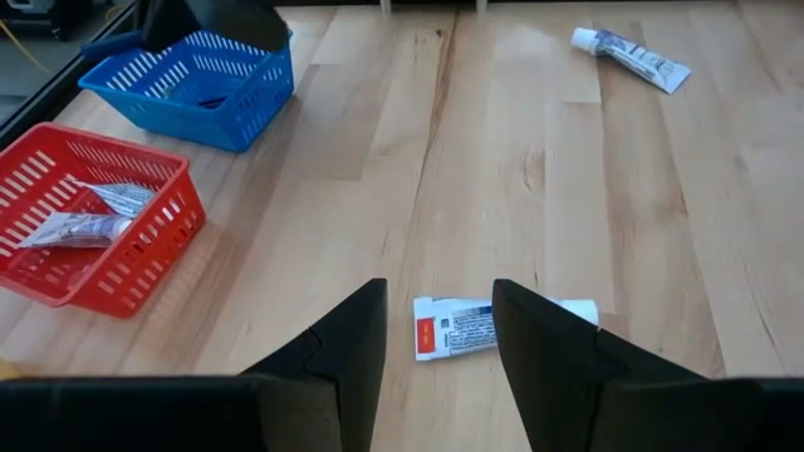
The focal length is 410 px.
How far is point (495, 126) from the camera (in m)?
0.337
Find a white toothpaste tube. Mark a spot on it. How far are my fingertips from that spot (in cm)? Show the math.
Where the fingertips would meet: pixel (443, 301), depth ≈ 11.0 cm
White toothpaste tube: pixel (662, 70), depth ≈ 34.3 cm
Ahead = object depth − fingertip depth = 34.3 − 11.0 = 23.3 cm
Right of the fingertips ≈ 20.9 cm
Down from the fingertips ≈ -15.5 cm
Distance = √(ahead² + right² + down²) = √(23.3² + 20.9² + (-15.5)²) = 34.9 cm
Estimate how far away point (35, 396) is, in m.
0.035
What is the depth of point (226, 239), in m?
0.299
